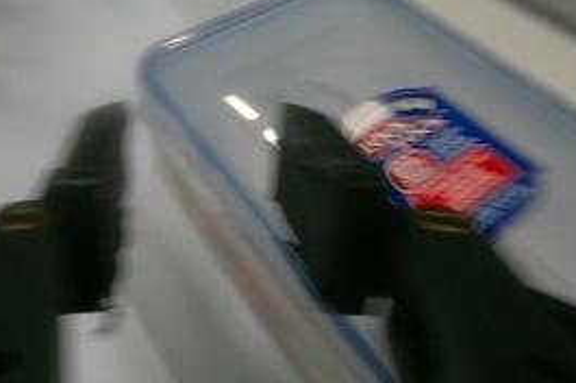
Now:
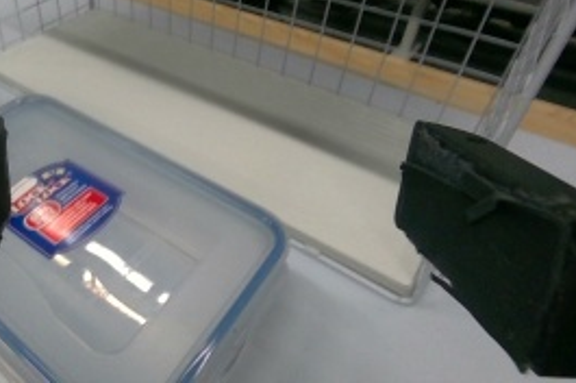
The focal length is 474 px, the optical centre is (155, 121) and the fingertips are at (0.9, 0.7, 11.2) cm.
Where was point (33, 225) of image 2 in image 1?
[401, 184]
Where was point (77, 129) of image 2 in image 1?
[431, 41]
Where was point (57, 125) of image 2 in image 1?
[399, 28]
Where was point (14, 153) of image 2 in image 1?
[342, 57]
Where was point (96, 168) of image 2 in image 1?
[485, 114]
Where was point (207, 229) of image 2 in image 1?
out of view
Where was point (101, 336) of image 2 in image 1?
out of view
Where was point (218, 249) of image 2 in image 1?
out of view
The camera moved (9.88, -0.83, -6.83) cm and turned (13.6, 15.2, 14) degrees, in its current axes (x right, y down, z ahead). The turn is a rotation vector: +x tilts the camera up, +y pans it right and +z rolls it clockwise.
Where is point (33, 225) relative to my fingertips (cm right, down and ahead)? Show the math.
In image 1: (401, 184)
Lens distortion: small
Without the rotation = (401, 184) rotated by (-13.6, -15.2, -14) degrees = (286, 246)
Disparity in x = 286 − 33 = 253 px
Pixels from centre = 286 − 155 = 131 px
Depth = (focal length × move right − pixels from centre × move ahead) ÷ disparity = (474 × 9.88 − 131 × (-6.83)) ÷ 253 = (4683.12 − (-894.73)) ÷ 253 = 5577.85 ÷ 253 = 22.0 cm
Right of the camera = (x − centre x) × depth ÷ focal length = (33 − 155) × 22.0 ÷ 474 = -5.7 cm
Down from the camera = (y − centre y) × depth ÷ focal length = (225 − 121) × 22.0 ÷ 474 = 4.8 cm
Offset = (right, down, depth) − fingertips = (-5.7, 4.8, 22.0) − (0.9, 0.7, 11.2) = (-6.6, 4.1, 10.8) cm
Is that point where the fingertips would close? no
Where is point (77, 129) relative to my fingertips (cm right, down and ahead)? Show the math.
In image 1: (431, 41)
Lens distortion: small
Without the rotation = (431, 41) rotated by (-13.6, -15.2, -14) degrees = (268, 114)
Disparity in x = 268 − 77 = 191 px
Pixels from centre = 268 − 155 = 113 px
Depth = (focal length × move right − pixels from centre × move ahead) ÷ disparity = (474 × 9.88 − 113 × (-6.83)) ÷ 191 = (4683.12 − (-771.79)) ÷ 191 = 5454.91 ÷ 191 = 28.6 cm
Right of the camera = (x − centre x) × depth ÷ focal length = (77 − 155) × 28.6 ÷ 474 = -4.7 cm
Down from the camera = (y − centre y) × depth ÷ focal length = (129 − 121) × 28.6 ÷ 474 = 0.5 cm
Offset = (right, down, depth) − fingertips = (-4.7, 0.5, 28.6) − (0.9, 0.7, 11.2) = (-5.6, -0.2, 17.4) cm
Is that point where the fingertips would close? no
